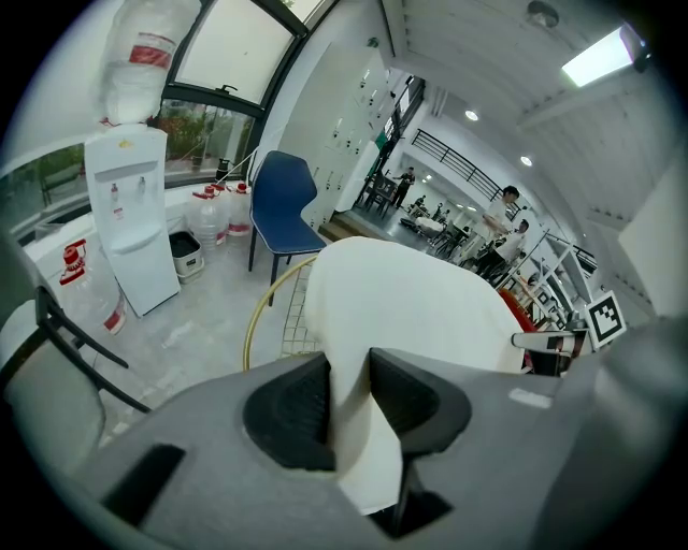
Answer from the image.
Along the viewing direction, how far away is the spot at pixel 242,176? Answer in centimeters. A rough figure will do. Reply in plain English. The spot at pixel 242,176 sits 124 cm from the camera.
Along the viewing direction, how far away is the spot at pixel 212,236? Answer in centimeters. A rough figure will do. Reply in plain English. The spot at pixel 212,236 sits 84 cm from the camera.
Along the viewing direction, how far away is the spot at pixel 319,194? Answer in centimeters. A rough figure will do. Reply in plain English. The spot at pixel 319,194 sits 145 cm from the camera.
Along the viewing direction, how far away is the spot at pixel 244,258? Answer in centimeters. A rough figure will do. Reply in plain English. The spot at pixel 244,258 sits 113 cm from the camera.
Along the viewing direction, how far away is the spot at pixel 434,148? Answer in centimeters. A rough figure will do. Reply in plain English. The spot at pixel 434,148 sits 398 cm from the camera.
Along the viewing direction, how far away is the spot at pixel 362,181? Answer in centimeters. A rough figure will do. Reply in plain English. The spot at pixel 362,181 sits 210 cm from the camera.
